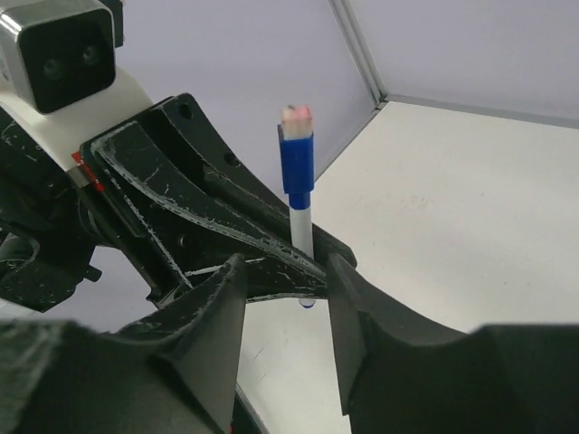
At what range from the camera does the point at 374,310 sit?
8.6 cm

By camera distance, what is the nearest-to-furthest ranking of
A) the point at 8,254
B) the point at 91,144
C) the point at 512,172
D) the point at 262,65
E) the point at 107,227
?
the point at 91,144 < the point at 107,227 < the point at 8,254 < the point at 512,172 < the point at 262,65

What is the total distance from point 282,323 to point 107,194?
0.534 m

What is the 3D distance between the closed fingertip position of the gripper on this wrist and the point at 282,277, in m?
0.014

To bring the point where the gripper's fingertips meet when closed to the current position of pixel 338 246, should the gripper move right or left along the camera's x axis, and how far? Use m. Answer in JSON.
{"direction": "right", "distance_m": 0.024}

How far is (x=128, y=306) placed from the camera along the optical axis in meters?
0.781

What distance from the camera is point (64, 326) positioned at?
3.4 centimetres

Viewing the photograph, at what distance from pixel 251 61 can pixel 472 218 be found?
524 mm

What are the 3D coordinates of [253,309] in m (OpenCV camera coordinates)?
(-0.074, 0.180, 0.704)

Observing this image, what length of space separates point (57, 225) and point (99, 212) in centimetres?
9.4

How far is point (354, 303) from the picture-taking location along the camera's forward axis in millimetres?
91

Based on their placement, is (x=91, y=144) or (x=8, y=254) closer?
(x=91, y=144)

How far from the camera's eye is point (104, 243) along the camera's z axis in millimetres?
222

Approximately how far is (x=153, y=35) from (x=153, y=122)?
54.3 centimetres

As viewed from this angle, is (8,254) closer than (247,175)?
No

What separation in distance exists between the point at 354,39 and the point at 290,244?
2.681 feet

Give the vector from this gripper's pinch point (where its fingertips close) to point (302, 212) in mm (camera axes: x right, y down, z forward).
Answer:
(6, -21, -8)

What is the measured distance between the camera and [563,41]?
524mm

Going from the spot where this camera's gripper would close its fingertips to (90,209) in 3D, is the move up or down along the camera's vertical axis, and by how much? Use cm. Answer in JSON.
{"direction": "up", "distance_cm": 2.3}

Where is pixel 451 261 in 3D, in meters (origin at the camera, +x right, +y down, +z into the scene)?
(0.255, 0.067, 0.555)

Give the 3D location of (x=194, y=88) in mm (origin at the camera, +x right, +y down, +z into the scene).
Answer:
(-187, -256, 684)

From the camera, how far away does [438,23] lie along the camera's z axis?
65.4 cm

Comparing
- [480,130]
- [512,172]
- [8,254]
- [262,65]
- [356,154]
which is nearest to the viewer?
[8,254]

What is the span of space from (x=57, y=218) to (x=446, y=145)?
0.682 metres

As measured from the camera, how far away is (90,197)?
6.37 inches

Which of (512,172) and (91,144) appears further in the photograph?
(512,172)

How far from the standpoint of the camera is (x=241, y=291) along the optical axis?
0.125 meters
